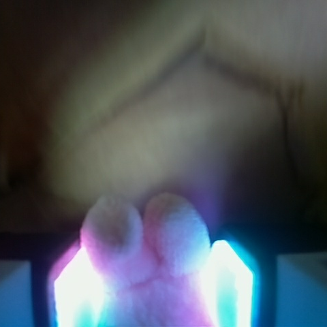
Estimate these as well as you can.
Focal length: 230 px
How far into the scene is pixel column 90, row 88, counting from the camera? 83 mm
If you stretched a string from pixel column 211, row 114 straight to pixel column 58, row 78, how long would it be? 59 mm
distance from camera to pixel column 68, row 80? 82 mm
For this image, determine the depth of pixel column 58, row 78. 81 mm
